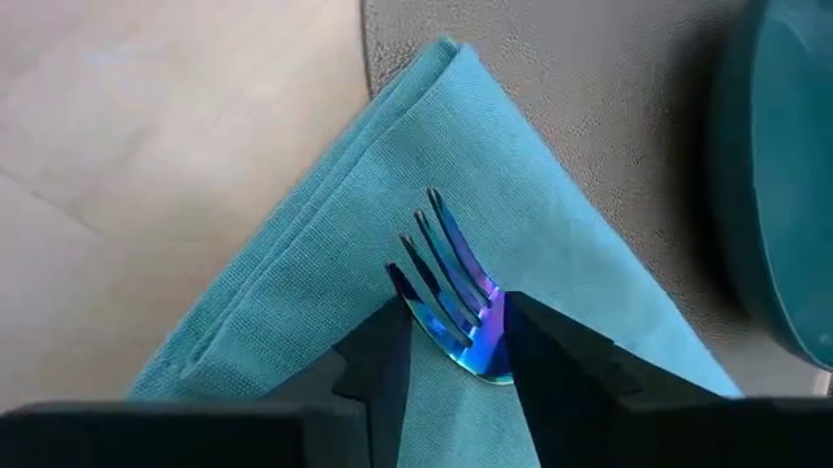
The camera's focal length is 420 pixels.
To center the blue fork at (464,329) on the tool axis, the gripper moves 0.2 cm to the right and 0.7 cm down.
